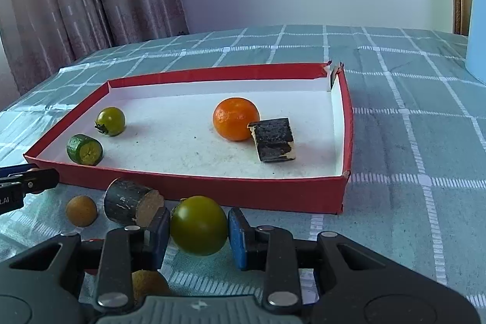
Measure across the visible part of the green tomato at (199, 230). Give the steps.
Real size ≈ 2.9 cm
Opposite edges: (199, 196), (199, 255)
Apparent size = 255 - 196 = 59 px
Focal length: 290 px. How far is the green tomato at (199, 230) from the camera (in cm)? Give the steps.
Depth = focal length · real size / apparent size = 290 · 2.9 / 59 = 14.3 cm
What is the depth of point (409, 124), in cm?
23.6
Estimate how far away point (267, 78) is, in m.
0.335
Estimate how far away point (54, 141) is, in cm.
32.8
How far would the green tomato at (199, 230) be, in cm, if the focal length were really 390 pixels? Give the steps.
Depth = focal length · real size / apparent size = 390 · 2.9 / 59 = 19.2 cm
